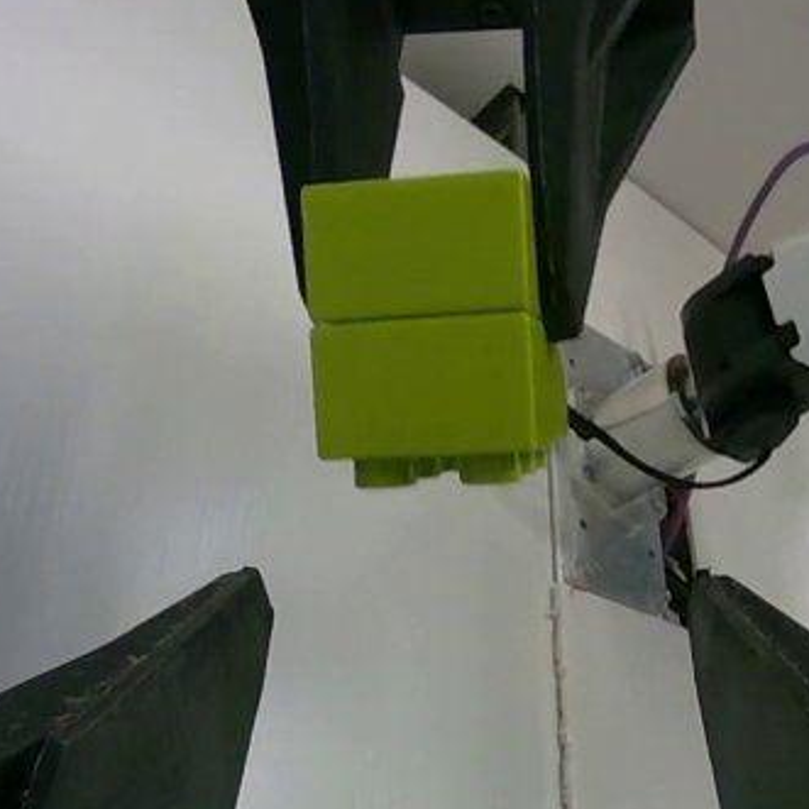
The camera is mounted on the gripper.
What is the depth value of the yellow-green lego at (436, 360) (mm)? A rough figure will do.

roughly 135 mm

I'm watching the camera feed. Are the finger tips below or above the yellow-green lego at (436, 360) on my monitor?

below

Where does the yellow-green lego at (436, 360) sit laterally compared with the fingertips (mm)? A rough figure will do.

5 mm to the left

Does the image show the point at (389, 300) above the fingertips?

yes

